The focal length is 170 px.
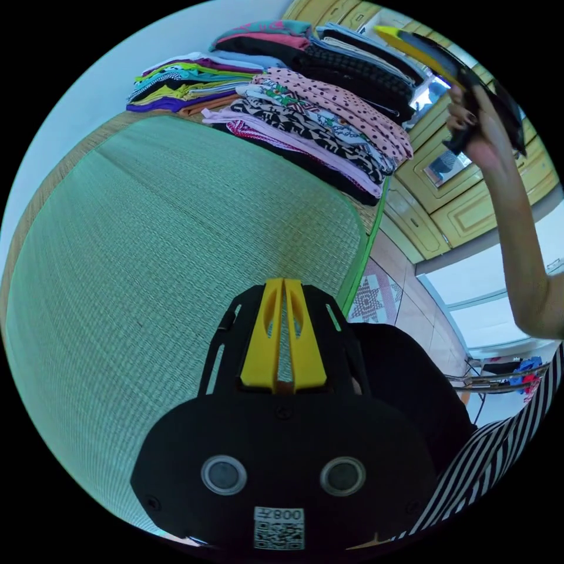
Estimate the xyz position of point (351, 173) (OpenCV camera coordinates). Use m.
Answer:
(0.147, -0.249, 0.293)

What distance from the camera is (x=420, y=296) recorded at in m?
1.313

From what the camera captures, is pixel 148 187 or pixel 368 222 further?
pixel 368 222

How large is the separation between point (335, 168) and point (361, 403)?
1.335ft

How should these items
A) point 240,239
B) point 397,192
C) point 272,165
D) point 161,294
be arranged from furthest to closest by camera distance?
point 397,192 → point 272,165 → point 240,239 → point 161,294

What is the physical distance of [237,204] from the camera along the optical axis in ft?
0.833

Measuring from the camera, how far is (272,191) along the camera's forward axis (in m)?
0.282

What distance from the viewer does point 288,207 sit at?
28.1cm

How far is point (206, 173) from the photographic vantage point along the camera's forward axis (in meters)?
0.256

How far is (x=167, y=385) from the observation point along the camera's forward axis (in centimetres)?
15.4

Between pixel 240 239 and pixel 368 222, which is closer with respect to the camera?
pixel 240 239

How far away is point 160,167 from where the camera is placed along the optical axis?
0.751 feet

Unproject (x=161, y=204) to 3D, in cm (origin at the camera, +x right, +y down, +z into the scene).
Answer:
(-20.6, -14.0, 21.3)

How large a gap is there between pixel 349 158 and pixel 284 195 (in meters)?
0.166

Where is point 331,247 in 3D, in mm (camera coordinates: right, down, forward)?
(83, -69, 276)

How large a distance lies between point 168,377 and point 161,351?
0.035m

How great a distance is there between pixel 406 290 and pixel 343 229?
1411mm

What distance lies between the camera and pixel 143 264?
7.24 inches

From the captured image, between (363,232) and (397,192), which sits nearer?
(363,232)

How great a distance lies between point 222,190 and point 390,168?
0.340 m

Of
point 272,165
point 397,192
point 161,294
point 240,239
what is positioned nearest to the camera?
point 161,294

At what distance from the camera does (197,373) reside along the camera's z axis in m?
0.171

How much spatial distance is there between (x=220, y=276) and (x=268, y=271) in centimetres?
6.8
